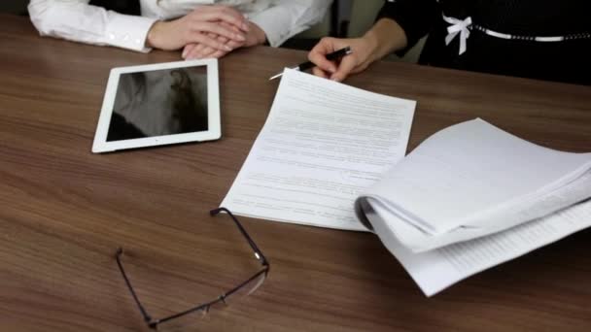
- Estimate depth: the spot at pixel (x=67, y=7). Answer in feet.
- 4.7 feet
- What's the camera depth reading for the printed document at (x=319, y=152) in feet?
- 3.7 feet
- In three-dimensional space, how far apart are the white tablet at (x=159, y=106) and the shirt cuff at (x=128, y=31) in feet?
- 0.8 feet
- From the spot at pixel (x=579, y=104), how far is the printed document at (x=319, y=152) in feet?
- 1.3 feet
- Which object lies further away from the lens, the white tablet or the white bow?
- the white bow
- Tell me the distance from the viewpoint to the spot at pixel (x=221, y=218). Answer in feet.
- 3.4 feet
